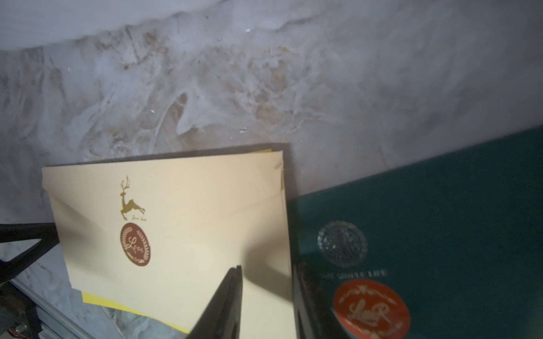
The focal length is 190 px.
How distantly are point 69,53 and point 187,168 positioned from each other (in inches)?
4.47

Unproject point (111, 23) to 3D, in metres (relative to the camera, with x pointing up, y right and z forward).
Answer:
(0.075, -0.087, 0.106)

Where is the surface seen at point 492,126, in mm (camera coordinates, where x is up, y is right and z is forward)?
(12, 72, 60)

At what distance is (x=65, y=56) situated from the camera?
0.413 feet

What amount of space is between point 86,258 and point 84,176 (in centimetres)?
7.1

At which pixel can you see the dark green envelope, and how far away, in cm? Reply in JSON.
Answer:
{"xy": [441, 220], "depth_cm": 7.0}

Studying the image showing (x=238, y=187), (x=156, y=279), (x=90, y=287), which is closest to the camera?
(x=238, y=187)

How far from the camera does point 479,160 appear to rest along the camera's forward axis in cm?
6.3

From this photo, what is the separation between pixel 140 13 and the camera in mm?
98

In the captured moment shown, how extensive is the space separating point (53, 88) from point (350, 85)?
0.657ft

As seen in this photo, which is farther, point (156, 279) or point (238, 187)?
point (156, 279)

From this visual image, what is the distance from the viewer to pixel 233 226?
0.097 m

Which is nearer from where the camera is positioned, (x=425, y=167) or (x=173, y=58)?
(x=425, y=167)

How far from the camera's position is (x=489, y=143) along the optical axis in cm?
6.1

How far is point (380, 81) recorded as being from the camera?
0.224 ft

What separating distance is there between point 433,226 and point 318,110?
0.060 m

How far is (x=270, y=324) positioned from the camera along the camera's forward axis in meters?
0.103

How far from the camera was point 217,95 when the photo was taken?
0.304ft
